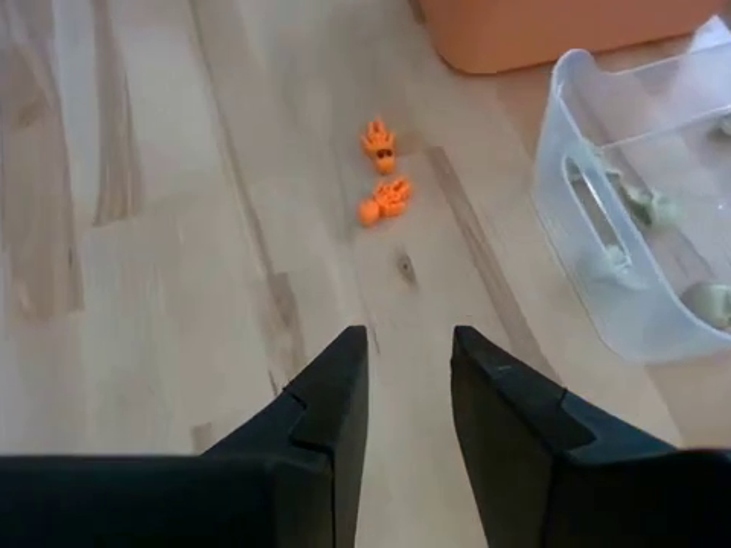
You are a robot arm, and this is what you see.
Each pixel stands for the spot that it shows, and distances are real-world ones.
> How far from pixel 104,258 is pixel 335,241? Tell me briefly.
Just about 5.2 inches.
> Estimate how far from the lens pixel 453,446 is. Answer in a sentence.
It's 9.1 inches away.
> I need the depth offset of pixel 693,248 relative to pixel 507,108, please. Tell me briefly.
-1.7 inches, approximately.
